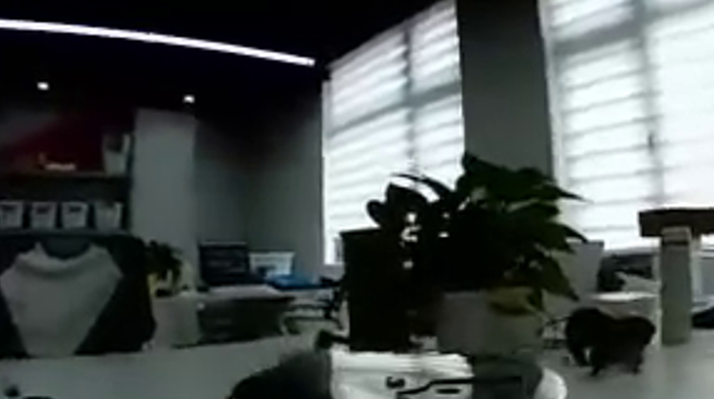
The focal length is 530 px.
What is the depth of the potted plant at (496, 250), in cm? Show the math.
Physical size ≈ 29.8 cm
Opposite edges: (408, 277), (571, 229)
Apparent size = √((571 - 408)² + (277 - 229)²) = 170 px
Depth = focal length · physical size / apparent size = 530 · 29.8 / 170 = 92.9 cm
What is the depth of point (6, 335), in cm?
88.9
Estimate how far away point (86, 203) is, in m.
4.184
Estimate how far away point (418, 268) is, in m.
0.923
